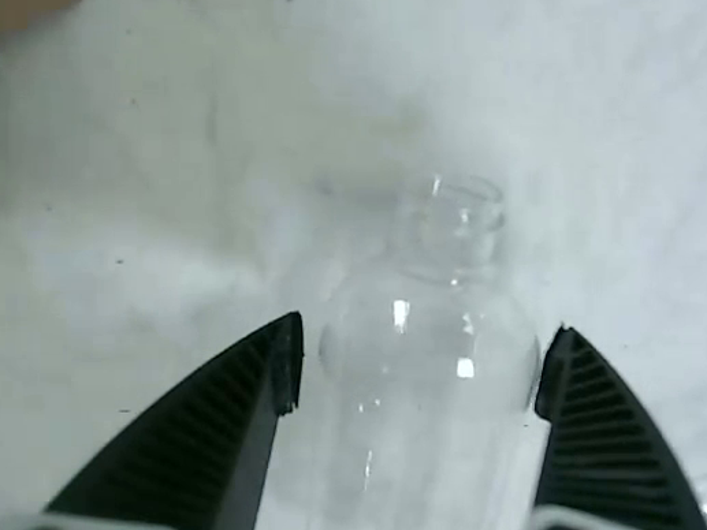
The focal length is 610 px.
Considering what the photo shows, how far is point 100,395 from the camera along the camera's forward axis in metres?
0.157

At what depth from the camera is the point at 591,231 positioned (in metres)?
0.136

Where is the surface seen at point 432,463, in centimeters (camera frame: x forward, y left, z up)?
(16.0, -2.1, -5.2)

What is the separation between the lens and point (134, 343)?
0.151 m

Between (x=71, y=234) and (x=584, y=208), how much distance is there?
0.375 ft

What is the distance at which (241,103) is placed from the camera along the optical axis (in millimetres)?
128

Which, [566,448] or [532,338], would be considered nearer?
[566,448]

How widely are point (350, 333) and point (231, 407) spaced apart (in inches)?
1.82

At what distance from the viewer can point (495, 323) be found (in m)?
0.144

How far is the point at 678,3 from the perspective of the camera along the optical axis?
4.66 inches

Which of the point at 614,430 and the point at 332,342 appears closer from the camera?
the point at 614,430

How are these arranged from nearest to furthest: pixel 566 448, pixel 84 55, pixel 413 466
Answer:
pixel 566 448
pixel 84 55
pixel 413 466

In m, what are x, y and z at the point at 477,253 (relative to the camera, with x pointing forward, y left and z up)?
(0.139, -0.028, 0.003)

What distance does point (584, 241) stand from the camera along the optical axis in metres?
0.137

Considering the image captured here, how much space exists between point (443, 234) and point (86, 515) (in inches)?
3.50

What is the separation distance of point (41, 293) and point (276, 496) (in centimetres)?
8.1

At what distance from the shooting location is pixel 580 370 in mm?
116
